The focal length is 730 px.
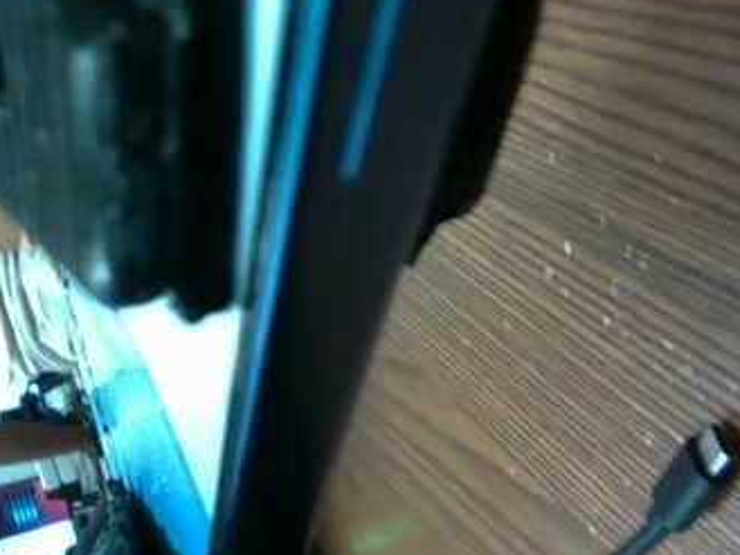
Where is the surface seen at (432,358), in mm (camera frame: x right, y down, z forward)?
(21, 28, 264)

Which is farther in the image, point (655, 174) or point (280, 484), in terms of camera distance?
point (655, 174)

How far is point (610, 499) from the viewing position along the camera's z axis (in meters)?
0.20

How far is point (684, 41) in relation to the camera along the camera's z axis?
0.15 m

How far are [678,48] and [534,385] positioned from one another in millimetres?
101

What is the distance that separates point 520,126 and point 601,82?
29 mm

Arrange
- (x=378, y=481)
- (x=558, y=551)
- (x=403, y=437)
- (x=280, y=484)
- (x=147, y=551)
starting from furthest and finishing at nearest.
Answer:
(x=378, y=481)
(x=403, y=437)
(x=558, y=551)
(x=147, y=551)
(x=280, y=484)

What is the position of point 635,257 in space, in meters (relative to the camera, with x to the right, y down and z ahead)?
(0.058, -0.005, 0.176)

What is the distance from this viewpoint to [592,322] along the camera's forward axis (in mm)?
193

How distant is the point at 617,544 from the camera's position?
207 millimetres

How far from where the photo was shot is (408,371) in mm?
283

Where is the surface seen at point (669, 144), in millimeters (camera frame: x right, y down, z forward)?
(59, -27, 161)

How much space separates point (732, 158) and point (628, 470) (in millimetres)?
83

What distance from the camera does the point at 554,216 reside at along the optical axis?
194mm

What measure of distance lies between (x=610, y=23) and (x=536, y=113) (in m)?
0.03

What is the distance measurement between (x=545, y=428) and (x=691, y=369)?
57 mm

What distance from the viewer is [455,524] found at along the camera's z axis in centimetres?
28.2

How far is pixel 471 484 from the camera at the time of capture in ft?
0.87

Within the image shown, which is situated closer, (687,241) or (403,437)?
(687,241)

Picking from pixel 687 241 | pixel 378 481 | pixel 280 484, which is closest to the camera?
pixel 280 484

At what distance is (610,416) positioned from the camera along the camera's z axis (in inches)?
7.72

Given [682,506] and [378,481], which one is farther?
[378,481]
